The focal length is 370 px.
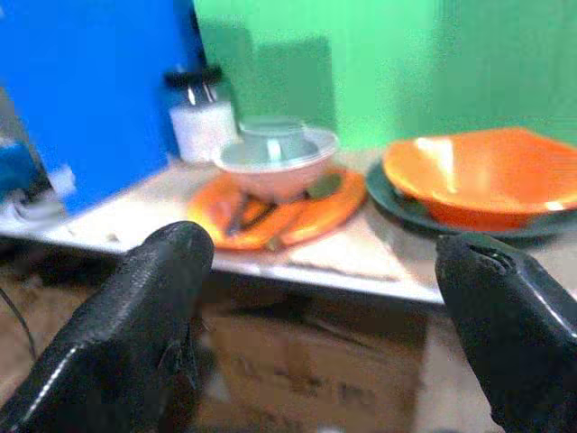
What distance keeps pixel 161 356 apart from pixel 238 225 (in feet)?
1.050

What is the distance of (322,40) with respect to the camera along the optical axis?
20.30 inches

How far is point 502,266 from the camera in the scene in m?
0.074

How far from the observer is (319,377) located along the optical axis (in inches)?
20.11

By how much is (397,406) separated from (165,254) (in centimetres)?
50.2

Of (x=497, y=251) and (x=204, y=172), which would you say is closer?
(x=497, y=251)

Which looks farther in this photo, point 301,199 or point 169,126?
point 169,126

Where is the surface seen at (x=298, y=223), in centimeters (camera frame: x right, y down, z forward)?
(0.9, 0.5, 37.6)

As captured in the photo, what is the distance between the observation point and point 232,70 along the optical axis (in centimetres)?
58.0

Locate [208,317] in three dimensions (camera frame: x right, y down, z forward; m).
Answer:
(-0.118, 0.144, 0.533)

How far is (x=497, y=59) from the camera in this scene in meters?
0.452

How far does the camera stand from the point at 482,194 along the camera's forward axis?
37.6 cm

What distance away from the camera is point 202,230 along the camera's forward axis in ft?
0.309

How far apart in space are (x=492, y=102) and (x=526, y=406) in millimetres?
504

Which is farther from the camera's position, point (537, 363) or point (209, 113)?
point (209, 113)

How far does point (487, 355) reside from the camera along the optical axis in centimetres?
7.6

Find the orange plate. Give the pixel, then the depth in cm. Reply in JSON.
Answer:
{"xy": [279, 212], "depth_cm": 40.6}
